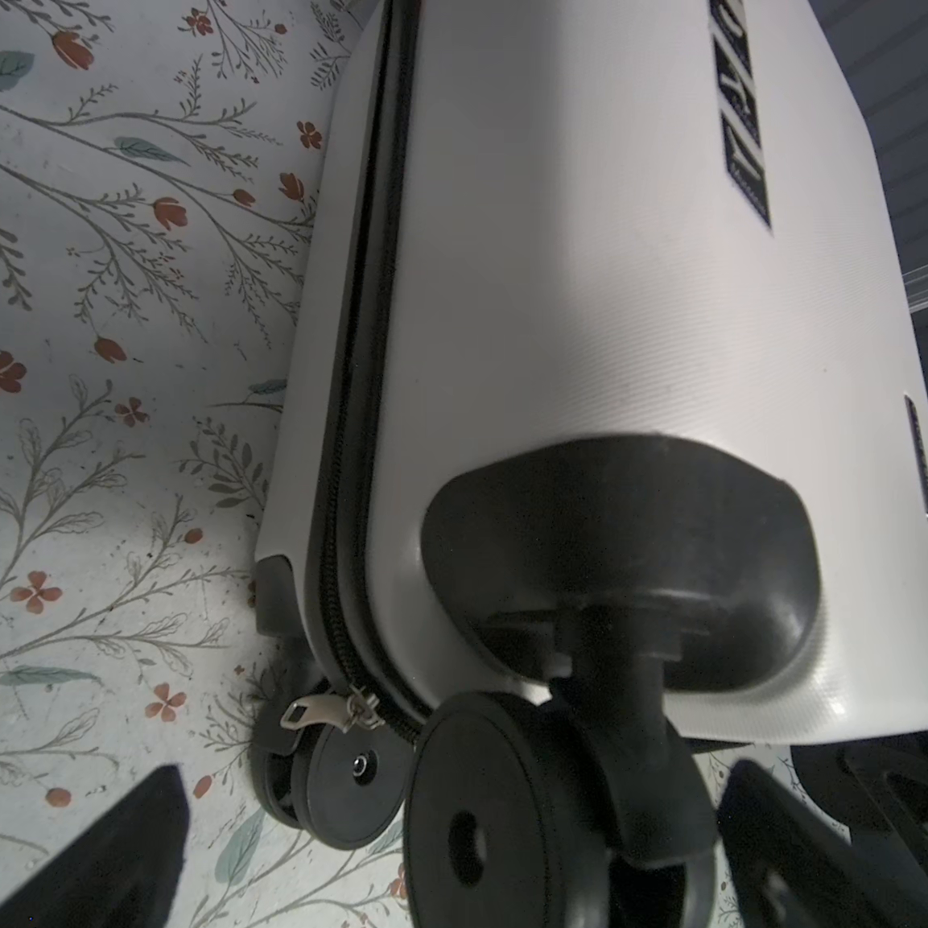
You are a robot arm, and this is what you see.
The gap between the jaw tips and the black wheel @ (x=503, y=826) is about twelve millimetres.
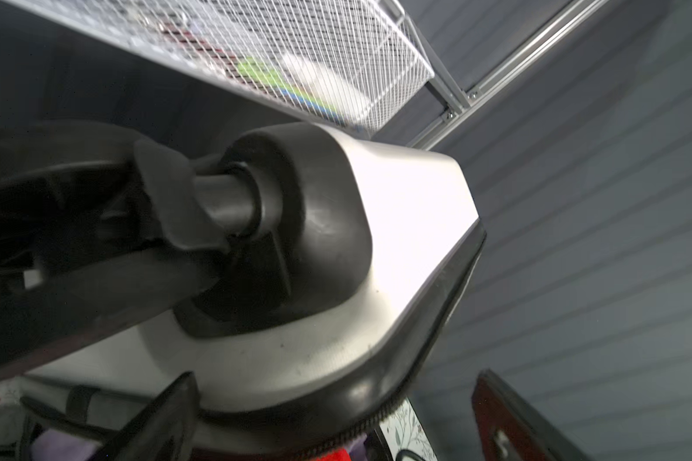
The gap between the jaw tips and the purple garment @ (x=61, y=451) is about two hundred eighty-five millimetres.
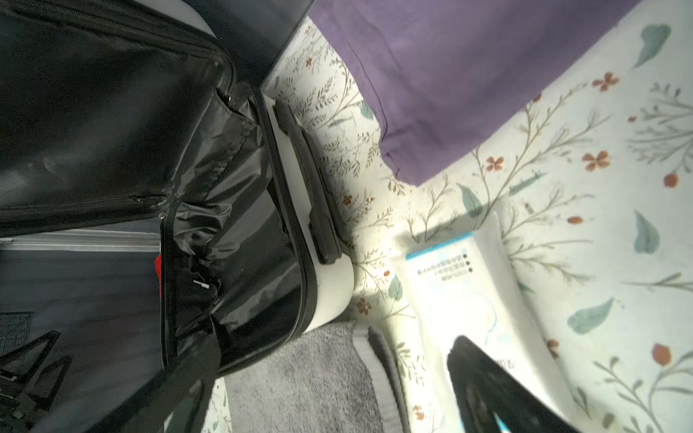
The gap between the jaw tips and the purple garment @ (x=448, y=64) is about two hundred sixty-one millimetres.
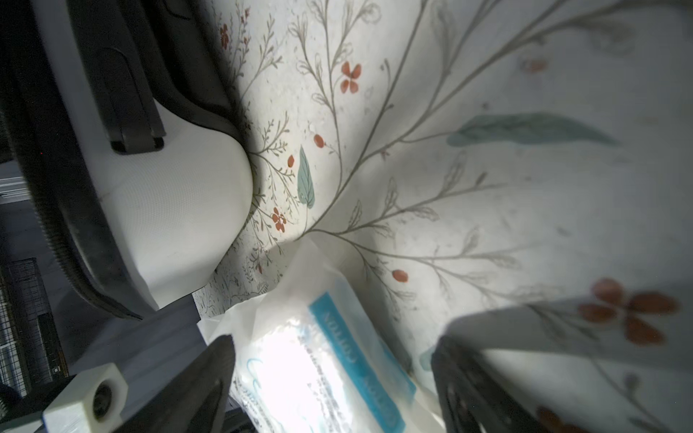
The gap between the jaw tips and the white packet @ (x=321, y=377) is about eighteen millimetres.
